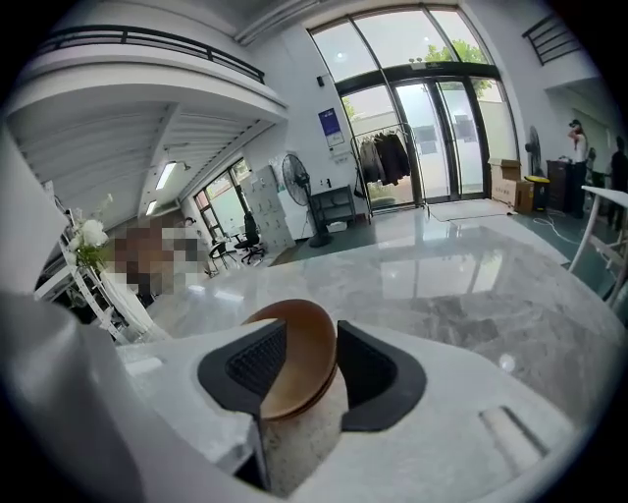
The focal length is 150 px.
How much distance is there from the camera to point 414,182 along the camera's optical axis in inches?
95.63

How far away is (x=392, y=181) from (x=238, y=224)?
4.32 m

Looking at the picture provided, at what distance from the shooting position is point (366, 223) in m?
2.68

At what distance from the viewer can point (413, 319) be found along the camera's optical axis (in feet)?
0.48

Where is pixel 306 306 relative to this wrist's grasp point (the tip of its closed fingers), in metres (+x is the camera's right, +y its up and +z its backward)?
(0.003, -0.012, -0.053)

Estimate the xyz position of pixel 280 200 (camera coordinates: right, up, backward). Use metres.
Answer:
(-0.600, 0.945, -2.883)

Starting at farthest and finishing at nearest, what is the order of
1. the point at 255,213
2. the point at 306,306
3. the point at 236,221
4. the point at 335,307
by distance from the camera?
the point at 236,221 > the point at 255,213 > the point at 335,307 > the point at 306,306

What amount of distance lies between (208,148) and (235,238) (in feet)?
7.77

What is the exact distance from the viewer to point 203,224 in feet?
16.21

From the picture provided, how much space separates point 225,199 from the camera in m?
4.32

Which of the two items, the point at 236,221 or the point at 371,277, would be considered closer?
the point at 371,277

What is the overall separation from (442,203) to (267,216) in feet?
12.16

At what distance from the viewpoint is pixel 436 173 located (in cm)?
220.0

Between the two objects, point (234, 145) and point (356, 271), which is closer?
point (356, 271)

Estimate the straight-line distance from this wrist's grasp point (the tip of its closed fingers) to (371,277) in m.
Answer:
0.18

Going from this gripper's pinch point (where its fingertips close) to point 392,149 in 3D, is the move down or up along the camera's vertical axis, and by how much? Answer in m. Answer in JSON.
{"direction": "up", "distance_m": 1.586}

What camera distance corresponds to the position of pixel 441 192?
2.31m

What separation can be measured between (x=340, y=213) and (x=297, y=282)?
2758mm

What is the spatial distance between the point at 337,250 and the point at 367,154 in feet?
5.77

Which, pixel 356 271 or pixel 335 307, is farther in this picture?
pixel 356 271

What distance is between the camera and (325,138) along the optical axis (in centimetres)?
241.9

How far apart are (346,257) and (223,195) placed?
5.17 metres

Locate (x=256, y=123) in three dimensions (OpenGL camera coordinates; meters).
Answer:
(-1.174, 2.743, -2.605)

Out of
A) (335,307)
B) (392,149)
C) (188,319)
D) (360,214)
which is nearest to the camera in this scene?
(335,307)

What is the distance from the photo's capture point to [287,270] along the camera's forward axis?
35.9 centimetres

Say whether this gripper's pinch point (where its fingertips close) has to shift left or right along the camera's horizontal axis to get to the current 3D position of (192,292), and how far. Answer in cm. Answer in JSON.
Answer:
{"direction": "left", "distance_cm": 39.5}

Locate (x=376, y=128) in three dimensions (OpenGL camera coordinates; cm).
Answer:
(124.1, 224.0, -220.5)
